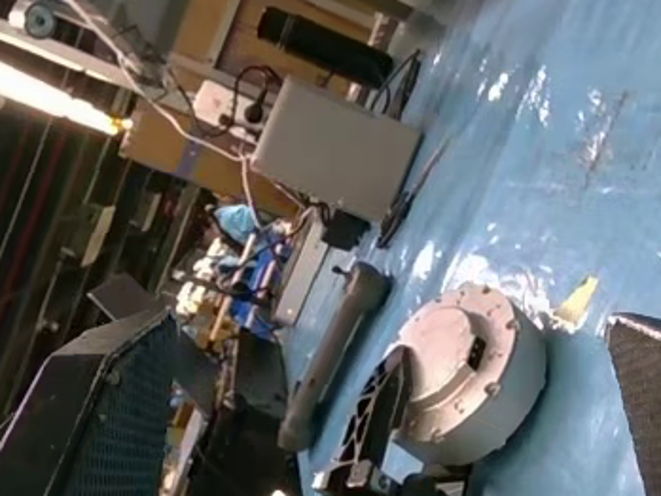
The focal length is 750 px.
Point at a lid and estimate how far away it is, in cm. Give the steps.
Pixel: (466, 341)
Edge pixels: (402, 446), (518, 307)
Apparent size = √((518 - 402)² + (446 - 307)²) = 181 px
True size ≈ 8.6 cm
Depth = focal length · true size / apparent size = 750 · 8.6 / 181 = 35.6 cm
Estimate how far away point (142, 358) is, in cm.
8.8
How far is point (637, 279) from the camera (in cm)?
28.6
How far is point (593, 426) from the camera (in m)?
0.277
